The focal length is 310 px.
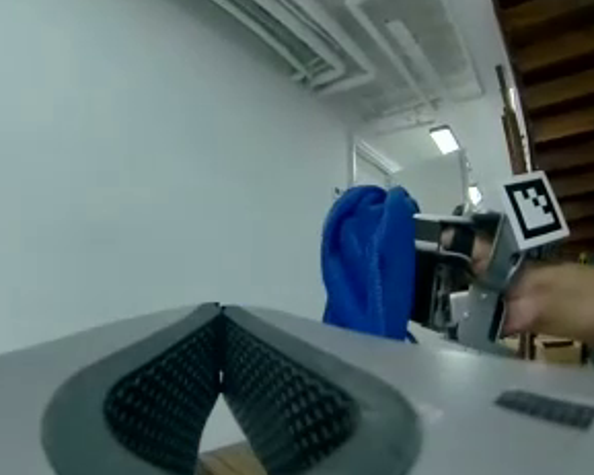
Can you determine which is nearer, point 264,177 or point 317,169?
point 264,177

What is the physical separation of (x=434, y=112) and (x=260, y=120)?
5.834 feet

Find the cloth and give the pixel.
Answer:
(368, 256)

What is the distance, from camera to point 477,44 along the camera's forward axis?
5.885ft

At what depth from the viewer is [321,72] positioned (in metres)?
1.997

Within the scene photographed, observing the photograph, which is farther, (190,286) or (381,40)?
(381,40)

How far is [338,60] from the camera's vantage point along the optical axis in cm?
185.0

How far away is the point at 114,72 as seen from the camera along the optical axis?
1.016 meters

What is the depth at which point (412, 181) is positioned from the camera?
119.18 inches

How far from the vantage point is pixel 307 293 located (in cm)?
202.4

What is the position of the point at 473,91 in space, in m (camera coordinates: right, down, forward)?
(1.514, -1.099, 2.309)

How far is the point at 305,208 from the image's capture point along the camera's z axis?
2035mm

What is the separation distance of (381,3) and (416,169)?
5.522 ft

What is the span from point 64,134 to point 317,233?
161.4 cm

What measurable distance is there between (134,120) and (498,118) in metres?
3.125

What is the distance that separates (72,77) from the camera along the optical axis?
0.882 m

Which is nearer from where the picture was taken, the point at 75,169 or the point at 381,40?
the point at 75,169

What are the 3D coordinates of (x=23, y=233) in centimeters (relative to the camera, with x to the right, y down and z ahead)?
(-90.0, 4.0, 80.5)
